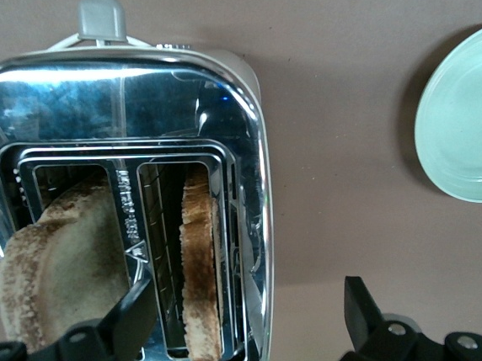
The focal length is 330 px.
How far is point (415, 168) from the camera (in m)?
0.38
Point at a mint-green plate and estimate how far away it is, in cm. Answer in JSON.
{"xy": [478, 110], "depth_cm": 35.5}
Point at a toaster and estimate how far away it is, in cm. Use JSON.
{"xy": [120, 106], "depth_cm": 15.4}
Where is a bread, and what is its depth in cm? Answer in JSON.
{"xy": [62, 266], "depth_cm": 16.0}
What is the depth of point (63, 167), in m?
0.18
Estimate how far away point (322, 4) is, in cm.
31.5
